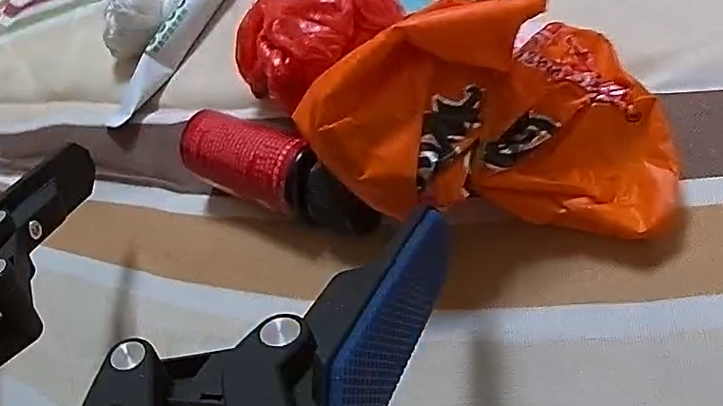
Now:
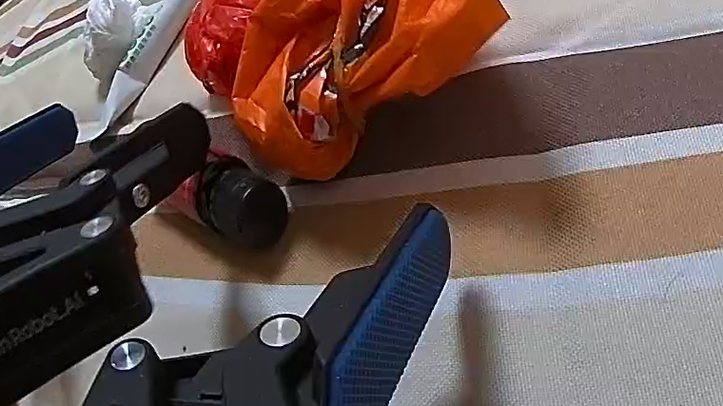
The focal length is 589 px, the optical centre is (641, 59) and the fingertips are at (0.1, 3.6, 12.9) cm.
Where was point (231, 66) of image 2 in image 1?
[300, 79]
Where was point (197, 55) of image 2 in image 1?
[251, 60]
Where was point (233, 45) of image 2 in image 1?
[306, 61]
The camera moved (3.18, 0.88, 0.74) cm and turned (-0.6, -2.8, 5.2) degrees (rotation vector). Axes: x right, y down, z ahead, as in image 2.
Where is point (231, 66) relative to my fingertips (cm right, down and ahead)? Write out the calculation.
Match in image 1: (300, 79)
Lens distortion: too large to triangulate
Depth ≈ 14.0 cm
Right of the camera ≈ -11.9 cm
Down from the camera ≈ 0.2 cm
From the fingertips = (right, down, depth) − fingertips = (-11.9, 0.2, 14.0) − (0.1, 3.6, 12.9) = (-12.0, -3.4, 1.1) cm
Between the fingers? no
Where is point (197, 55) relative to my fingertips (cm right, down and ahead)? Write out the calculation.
Match in image 1: (251, 60)
Lens distortion: too large to triangulate
Depth ≈ 14.3 cm
Right of the camera ≈ -13.7 cm
Down from the camera ≈ -0.1 cm
From the fingertips = (right, down, depth) − fingertips = (-13.7, -0.1, 14.3) − (0.1, 3.6, 12.9) = (-13.8, -3.7, 1.4) cm
Between the fingers? no
